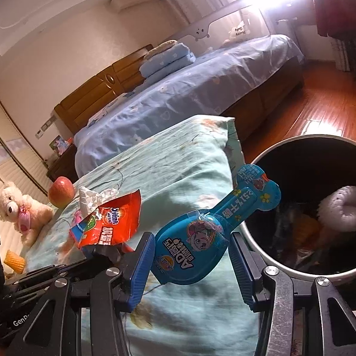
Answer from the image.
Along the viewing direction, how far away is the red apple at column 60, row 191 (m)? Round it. Roughly 0.44 m.
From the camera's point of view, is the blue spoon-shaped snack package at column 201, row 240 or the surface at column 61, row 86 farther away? The surface at column 61, row 86 is deeper.
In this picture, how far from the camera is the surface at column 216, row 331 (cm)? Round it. That's 10 cm.
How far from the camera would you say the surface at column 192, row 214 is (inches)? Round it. It's 5 in away.
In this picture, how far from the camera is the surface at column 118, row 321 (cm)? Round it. Roughly 5 cm.
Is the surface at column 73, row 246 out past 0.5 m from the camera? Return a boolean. false
